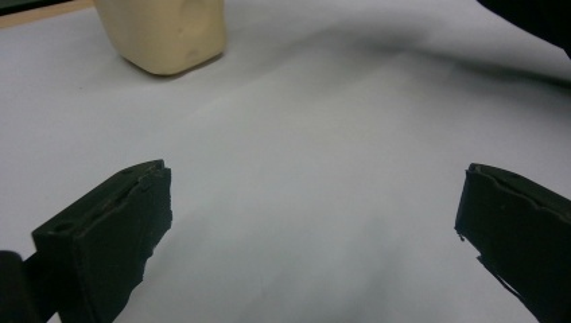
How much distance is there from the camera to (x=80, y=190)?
168 millimetres

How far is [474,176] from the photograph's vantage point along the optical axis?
79mm

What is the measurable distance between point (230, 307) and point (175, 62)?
193 millimetres

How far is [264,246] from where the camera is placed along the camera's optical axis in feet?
0.494

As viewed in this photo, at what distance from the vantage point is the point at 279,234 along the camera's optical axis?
15.6 centimetres

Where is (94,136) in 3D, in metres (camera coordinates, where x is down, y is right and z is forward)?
(-0.017, -0.130, 0.198)

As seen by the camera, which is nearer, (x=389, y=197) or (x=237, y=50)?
(x=389, y=197)

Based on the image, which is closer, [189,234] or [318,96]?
[189,234]

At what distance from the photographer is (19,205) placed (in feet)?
0.523

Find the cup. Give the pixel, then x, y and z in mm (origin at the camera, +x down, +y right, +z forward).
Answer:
(166,32), at (-97, -89, 218)

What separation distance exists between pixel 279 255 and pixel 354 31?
281mm

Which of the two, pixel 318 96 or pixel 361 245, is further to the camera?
pixel 318 96

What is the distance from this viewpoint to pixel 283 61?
0.916ft

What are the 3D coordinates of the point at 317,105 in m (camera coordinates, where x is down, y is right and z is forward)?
(-0.045, 0.025, 0.234)

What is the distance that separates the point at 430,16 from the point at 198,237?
0.393 m

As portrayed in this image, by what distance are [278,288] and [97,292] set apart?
0.304ft

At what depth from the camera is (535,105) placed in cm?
25.1

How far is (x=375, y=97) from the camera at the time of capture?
0.807ft
